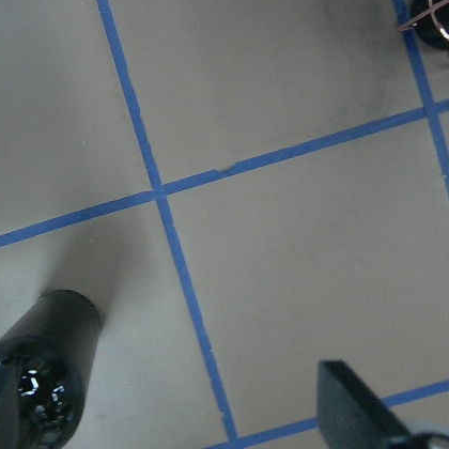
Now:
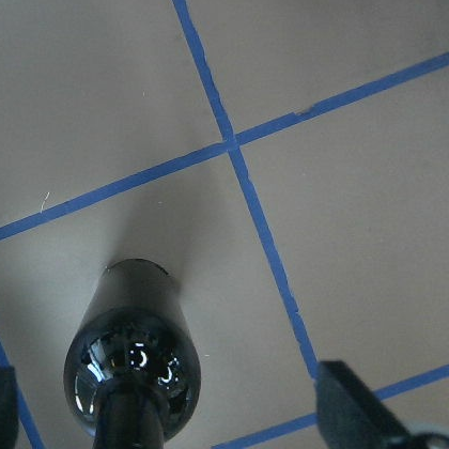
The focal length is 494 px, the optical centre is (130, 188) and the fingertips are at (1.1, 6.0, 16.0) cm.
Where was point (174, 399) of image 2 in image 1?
[54, 419]
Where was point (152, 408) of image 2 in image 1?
[27, 428]
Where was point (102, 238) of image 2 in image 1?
[37, 269]
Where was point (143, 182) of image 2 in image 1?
[78, 221]
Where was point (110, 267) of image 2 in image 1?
[42, 296]
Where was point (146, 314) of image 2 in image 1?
[44, 346]
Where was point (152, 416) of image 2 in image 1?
[25, 435]
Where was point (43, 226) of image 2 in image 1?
out of view
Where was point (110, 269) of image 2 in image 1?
[42, 298]
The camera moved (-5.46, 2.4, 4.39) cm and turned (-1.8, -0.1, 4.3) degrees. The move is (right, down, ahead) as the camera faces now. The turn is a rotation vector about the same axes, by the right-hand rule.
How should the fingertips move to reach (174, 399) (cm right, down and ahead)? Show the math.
In image 1: (54, 419)
Lens distortion: small
Without the rotation = (54, 419) rotated by (1.8, 0.1, -4.3) degrees = (73, 405)
Parallax in x = 73 - 174 = -101 px
Pixels from centre = 73 - 130 = -57 px
Depth = (focal length * move right - pixels from centre * move ahead) / parallax = (494 * (-5.46) - (-57) * 4.39) / (-101) = (-2697.24 - (-250.23)) / (-101) = -2447.01 / (-101) = 24.2 cm
Right of the camera = (x - centre x) * depth / focal length = (174 - 130) * 24.2 / 494 = 2.2 cm
Down from the camera = (y - centre y) * depth / focal length = (399 - 188) * 24.2 / 494 = 10.3 cm
Offset = (right, down, depth) - fingertips = (2.2, 10.3, 24.2) - (1.1, 6.0, 16.0) = (1.1, 4.3, 8.2) cm
Is that point where the fingertips would close? no
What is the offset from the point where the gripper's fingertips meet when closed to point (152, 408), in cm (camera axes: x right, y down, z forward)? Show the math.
In image 1: (27, 428)
Lens distortion: small
Without the rotation = (27, 428) rotated by (1.8, 0.1, -4.3) degrees = (47, 416)
Parallax in x = 47 - 152 = -105 px
Pixels from centre = 47 - 130 = -83 px
Depth = (focal length * move right - pixels from centre * move ahead) / parallax = (494 * (-5.46) - (-83) * 4.39) / (-105) = (-2697.24 - (-364.37)) / (-105) = -2332.87 / (-105) = 22.2 cm
Right of the camera = (x - centre x) * depth / focal length = (152 - 130) * 22.2 / 494 = 1.0 cm
Down from the camera = (y - centre y) * depth / focal length = (408 - 188) * 22.2 / 494 = 9.9 cm
Offset = (right, down, depth) - fingertips = (1.0, 9.9, 22.2) - (1.1, 6.0, 16.0) = (-0.1, 3.9, 6.2) cm
Is that point where the fingertips would close? no
